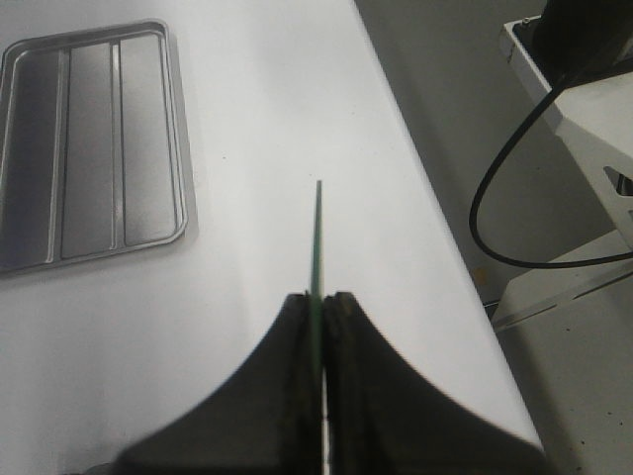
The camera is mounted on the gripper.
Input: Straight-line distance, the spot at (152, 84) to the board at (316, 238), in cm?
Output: 20.0 cm.
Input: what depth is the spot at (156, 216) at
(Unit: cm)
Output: 34.9 cm.
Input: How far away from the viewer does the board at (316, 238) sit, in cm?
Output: 33.7 cm.
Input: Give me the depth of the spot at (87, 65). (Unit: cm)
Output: 42.0 cm.
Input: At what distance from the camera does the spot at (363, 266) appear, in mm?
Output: 332 mm.
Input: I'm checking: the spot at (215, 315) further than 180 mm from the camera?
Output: Yes.
